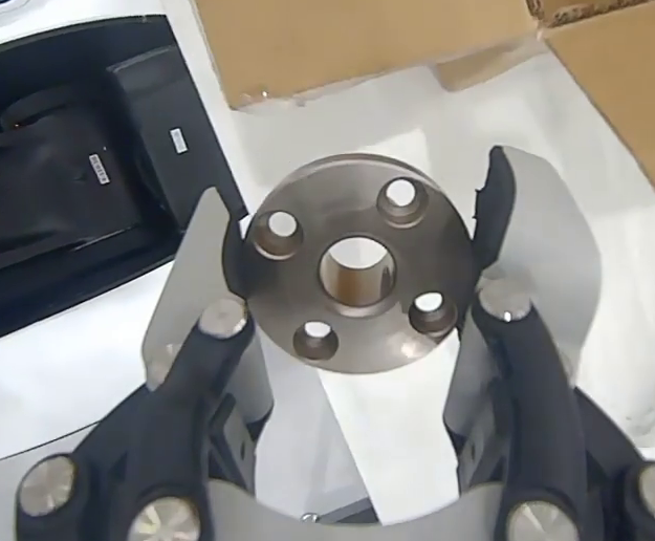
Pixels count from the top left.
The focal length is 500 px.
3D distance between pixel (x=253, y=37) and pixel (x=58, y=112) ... 597 millimetres
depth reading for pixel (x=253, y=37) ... 151 millimetres
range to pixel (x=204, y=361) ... 87 millimetres
